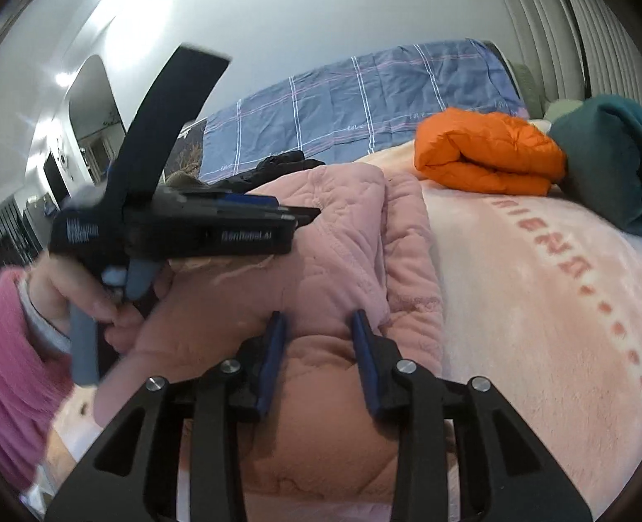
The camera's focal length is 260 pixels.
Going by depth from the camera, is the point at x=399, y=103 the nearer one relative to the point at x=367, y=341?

no

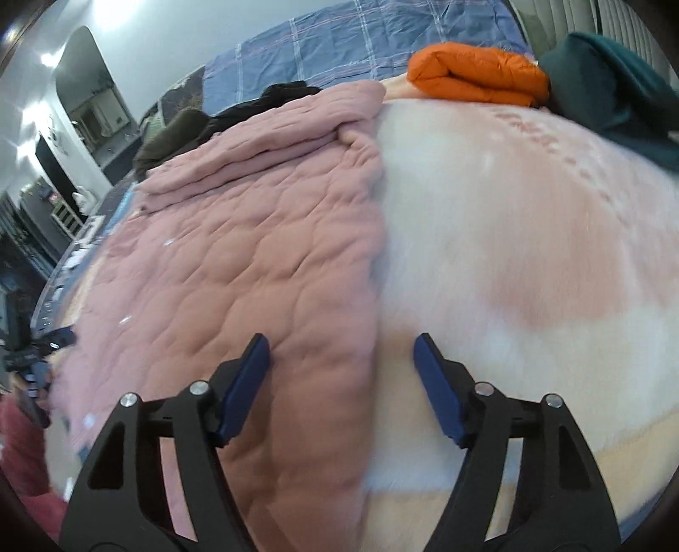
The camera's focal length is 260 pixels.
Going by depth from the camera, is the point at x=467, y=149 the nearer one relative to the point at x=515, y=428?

no

